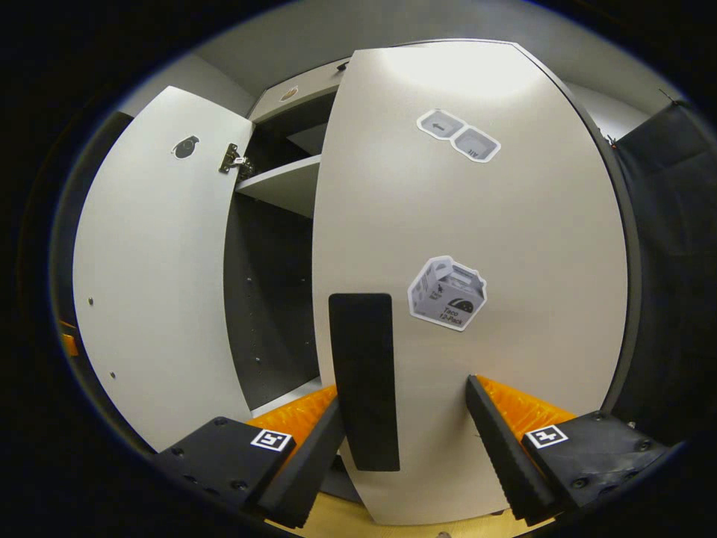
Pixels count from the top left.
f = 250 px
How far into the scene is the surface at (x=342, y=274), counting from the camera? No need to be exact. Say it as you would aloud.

fifteen centimetres

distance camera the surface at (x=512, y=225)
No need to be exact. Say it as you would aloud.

thirteen centimetres

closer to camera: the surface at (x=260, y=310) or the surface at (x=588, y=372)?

the surface at (x=588, y=372)

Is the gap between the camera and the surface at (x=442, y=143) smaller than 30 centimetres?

yes

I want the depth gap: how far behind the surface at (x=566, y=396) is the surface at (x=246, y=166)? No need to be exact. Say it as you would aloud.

twenty-five centimetres

